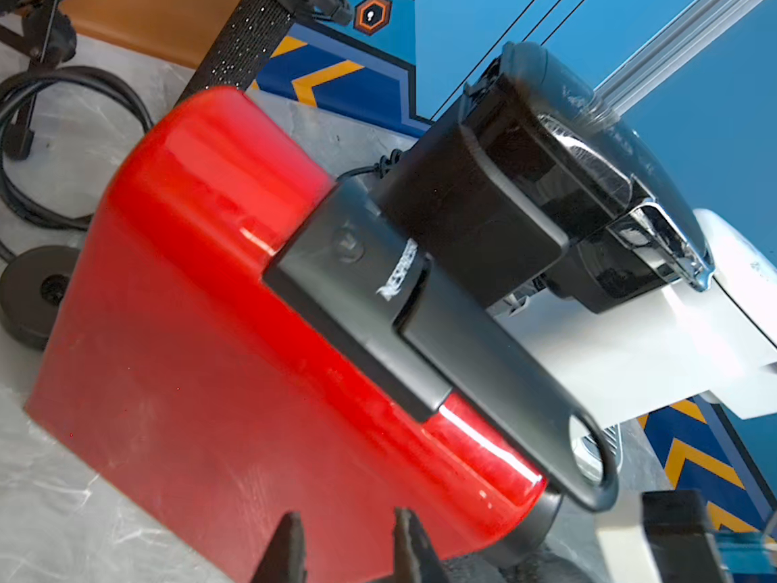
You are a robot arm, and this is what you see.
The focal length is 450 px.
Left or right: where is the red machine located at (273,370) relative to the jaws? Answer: left
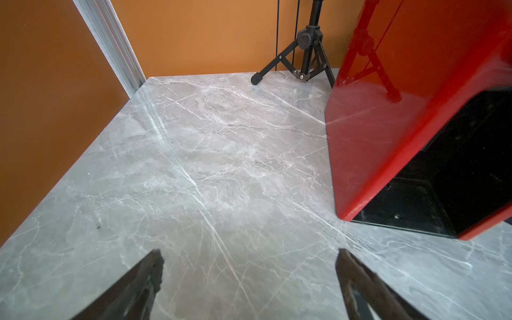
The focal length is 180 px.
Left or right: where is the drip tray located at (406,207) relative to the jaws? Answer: right
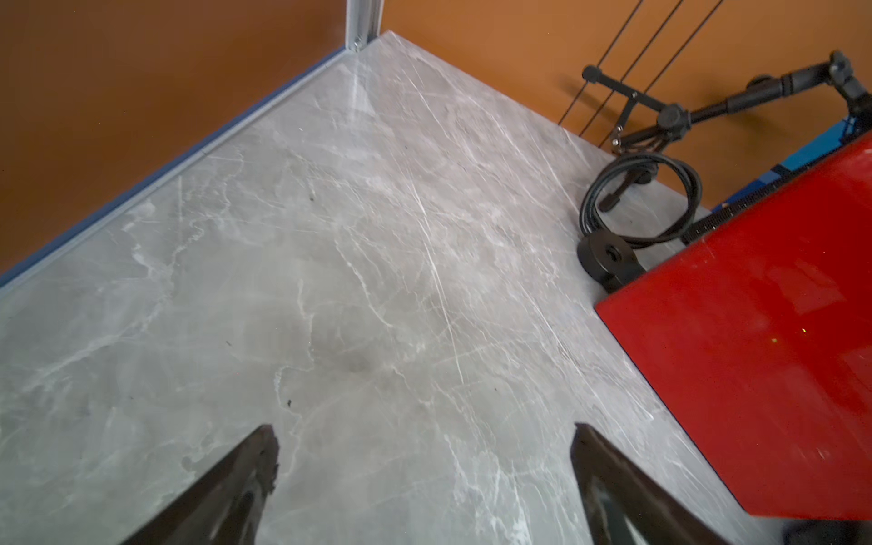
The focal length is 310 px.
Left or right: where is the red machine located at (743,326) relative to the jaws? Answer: right
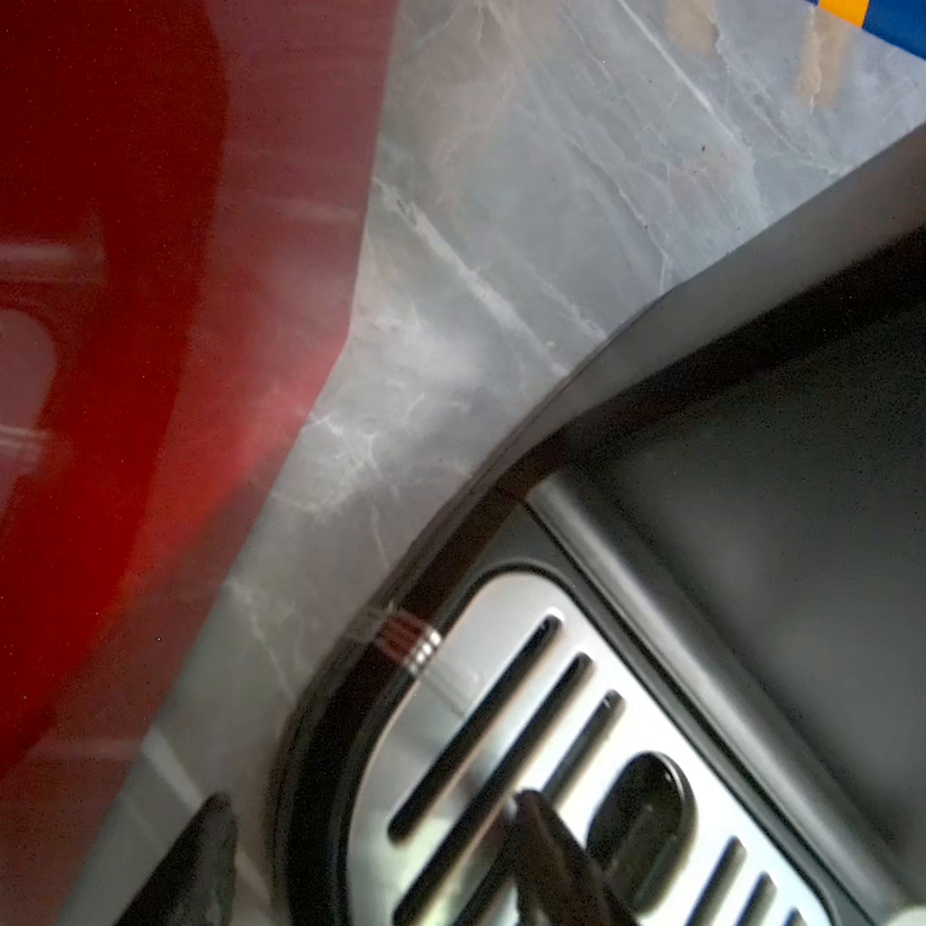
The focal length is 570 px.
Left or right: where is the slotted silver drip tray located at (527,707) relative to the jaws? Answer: right
